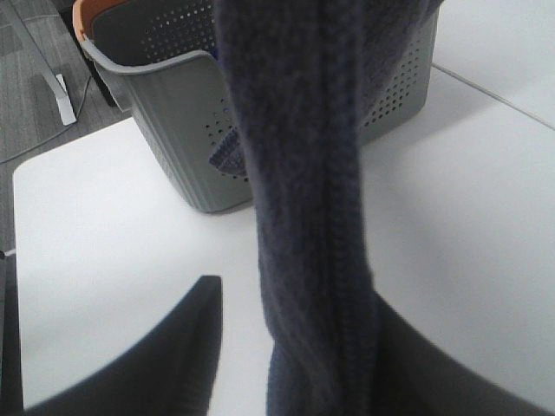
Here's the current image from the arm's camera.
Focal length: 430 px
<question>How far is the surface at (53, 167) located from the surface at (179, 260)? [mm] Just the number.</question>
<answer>281</answer>
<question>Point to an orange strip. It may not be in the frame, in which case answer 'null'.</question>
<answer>(82, 22)</answer>
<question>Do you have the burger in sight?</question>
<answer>No</answer>
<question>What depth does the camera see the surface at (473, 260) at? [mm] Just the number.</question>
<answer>390</answer>
